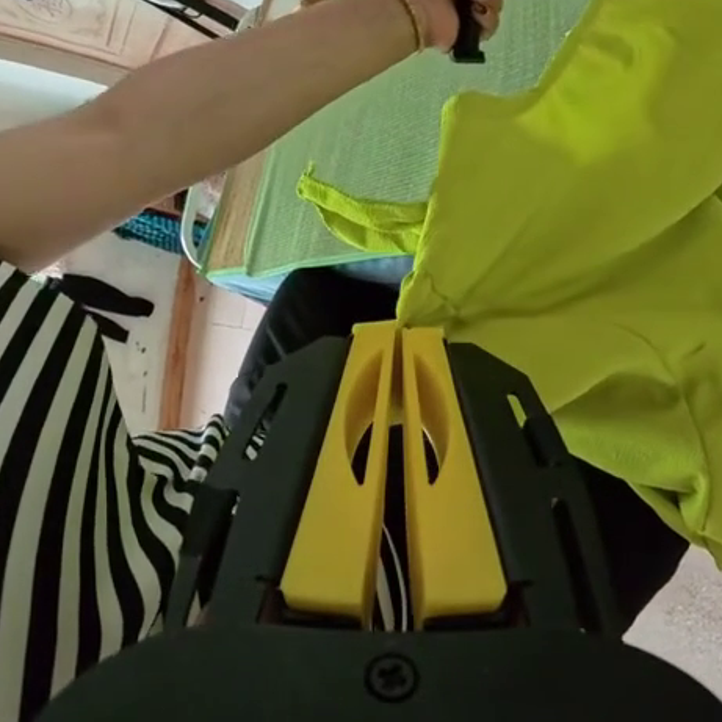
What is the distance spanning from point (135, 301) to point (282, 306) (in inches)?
127.38

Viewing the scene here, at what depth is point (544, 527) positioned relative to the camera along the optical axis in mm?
68

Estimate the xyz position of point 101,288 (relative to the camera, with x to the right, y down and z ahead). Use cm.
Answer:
(-210.5, -55.7, 317.3)

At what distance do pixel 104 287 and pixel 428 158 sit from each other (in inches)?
135.41

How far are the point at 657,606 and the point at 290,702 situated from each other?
3.385 ft

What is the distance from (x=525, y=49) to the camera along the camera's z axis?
1.377 ft

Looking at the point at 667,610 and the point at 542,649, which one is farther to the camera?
the point at 667,610

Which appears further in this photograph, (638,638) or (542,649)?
(638,638)

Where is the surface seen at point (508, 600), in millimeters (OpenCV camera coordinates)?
(23, 38, 61)

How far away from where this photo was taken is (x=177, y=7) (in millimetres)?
1293

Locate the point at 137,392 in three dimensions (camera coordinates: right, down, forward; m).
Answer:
(-1.906, 0.274, 3.468)

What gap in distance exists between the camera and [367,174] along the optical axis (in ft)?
2.129

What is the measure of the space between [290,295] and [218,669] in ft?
2.171

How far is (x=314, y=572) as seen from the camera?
65mm

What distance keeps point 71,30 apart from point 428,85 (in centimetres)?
225.1

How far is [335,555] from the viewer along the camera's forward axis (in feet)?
0.221

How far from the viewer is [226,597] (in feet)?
0.198

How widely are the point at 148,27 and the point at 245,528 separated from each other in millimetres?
2385

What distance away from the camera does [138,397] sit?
3.480 metres

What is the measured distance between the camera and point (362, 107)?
0.693m

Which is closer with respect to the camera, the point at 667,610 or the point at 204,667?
the point at 204,667
